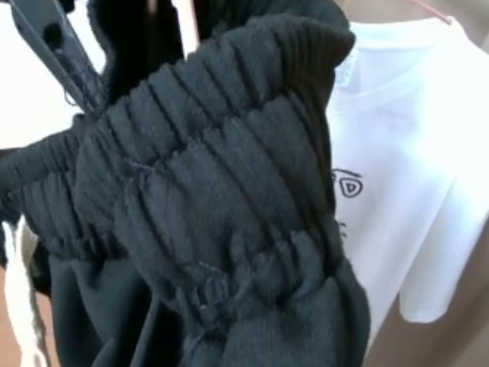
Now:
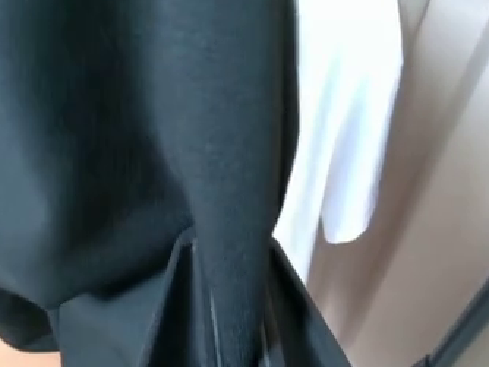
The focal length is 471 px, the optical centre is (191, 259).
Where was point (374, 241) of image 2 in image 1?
[444, 322]
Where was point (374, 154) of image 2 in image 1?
[466, 247]
